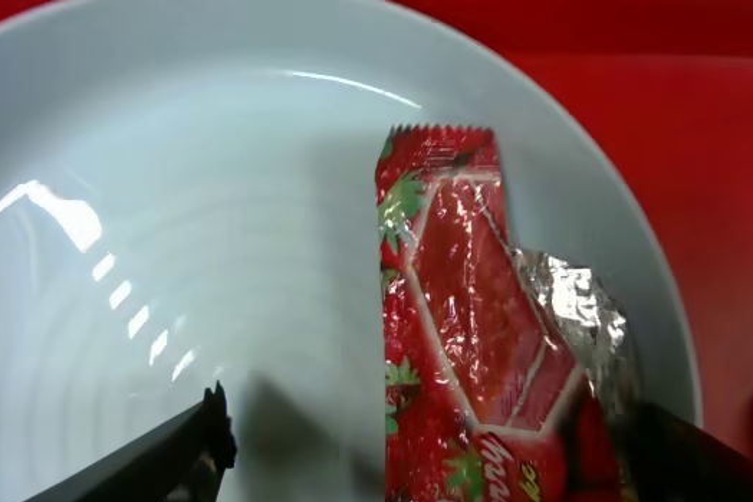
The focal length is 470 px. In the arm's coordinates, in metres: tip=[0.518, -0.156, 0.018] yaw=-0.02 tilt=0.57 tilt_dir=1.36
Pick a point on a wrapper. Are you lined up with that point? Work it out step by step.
Wrapper: pixel (499, 446)
Spot straight below the gripper: (426, 424)
Error right in the picture ≈ 0.014 m
Error up in the picture ≈ -0.004 m
Picture right, in the arm's axes = (cos(yaw), sin(yaw)) = (cos(-0.02), sin(-0.02)) = (1.000, -0.020)
Picture up, in the arm's axes = (-sin(yaw), cos(yaw)) = (0.020, 1.000)
Move = error right × picture right + error up × picture up = 0.014 × (1.000, -0.020) + (-0.004) × (0.020, 1.000) = (0.014, -0.004) m
Goal = tip + move = (0.518, -0.156) + (0.014, -0.004) = (0.532, -0.160) m
Distance to move = √(0.014² + (-0.004)²) = 0.015 m
Lined up (within 0.02 m)? 0.015 < 0.02, so yes
